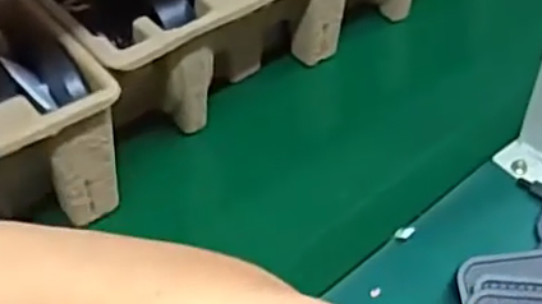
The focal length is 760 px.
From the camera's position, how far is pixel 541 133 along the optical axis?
538 millimetres

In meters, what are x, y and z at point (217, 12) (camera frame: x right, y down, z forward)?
(-0.036, -0.096, 0.518)

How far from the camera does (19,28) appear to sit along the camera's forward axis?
53.4 cm

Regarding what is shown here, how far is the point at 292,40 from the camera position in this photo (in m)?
0.64

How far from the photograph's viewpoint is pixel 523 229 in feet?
1.67

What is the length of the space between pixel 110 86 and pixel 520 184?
0.951 ft

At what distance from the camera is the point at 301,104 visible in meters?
0.64

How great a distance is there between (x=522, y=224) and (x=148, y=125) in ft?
0.95

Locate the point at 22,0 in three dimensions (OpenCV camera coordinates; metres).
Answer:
(-0.171, -0.105, 0.533)

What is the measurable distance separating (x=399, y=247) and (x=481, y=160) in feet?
0.34

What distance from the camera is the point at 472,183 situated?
53.8 cm

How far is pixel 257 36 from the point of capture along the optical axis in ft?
1.99

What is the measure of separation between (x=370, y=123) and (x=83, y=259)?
0.39m

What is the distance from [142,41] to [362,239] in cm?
19.5

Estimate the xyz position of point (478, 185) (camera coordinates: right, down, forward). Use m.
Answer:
(0.148, 0.024, 0.537)

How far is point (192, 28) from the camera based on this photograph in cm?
50.6

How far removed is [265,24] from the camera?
60.8 cm
